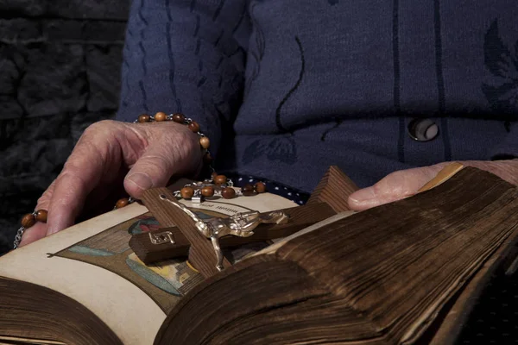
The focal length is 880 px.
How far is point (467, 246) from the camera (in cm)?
51.4
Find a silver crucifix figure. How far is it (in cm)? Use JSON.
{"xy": [230, 225], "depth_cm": 60.4}
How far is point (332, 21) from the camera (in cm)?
80.6
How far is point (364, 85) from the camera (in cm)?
79.5
